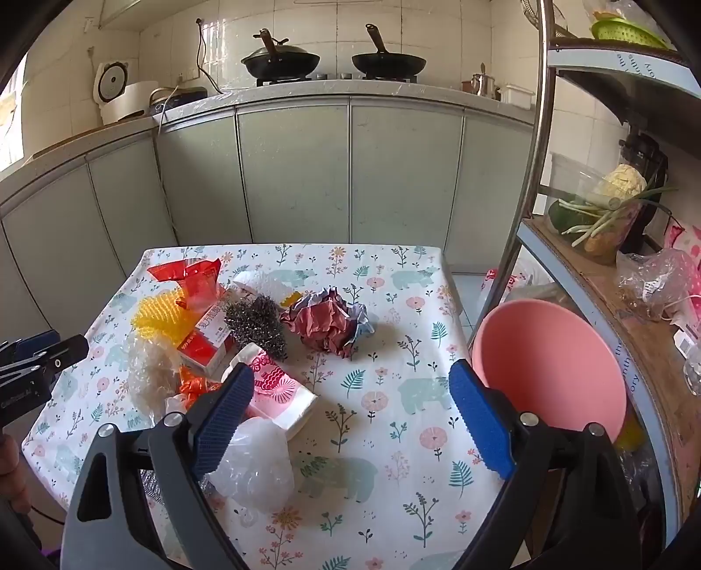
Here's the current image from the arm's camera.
What's the depth of the orange scrap near 195,387 in this frame? Roughly is fine. Don't use digits. Write NOT_FOUND for anything that's not in the picture. six inches
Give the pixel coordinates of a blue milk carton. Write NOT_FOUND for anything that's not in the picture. NOT_FOUND
What's the camera's distance to the pink-patterned white wrapper? Roughly is fine. Don't use digits. Write NOT_FOUND for anything that's not in the picture. eight inches
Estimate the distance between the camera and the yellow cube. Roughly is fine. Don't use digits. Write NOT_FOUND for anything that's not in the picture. NOT_FOUND
Distance of the spot at pixel 425,461 from the lens? Roughly is fine. Don't use digits. seven inches
How far does the camera sit from the spot at pixel 329,272? Roughly is fine. Don't use digits. fourteen inches
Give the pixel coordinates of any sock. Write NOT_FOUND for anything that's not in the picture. NOT_FOUND
Work out how far the red-and-white carton near 205,342 is from the camera's viewpoint. Roughly is fine. Don't use digits. Write NOT_FOUND for anything that's not in the picture. nine inches
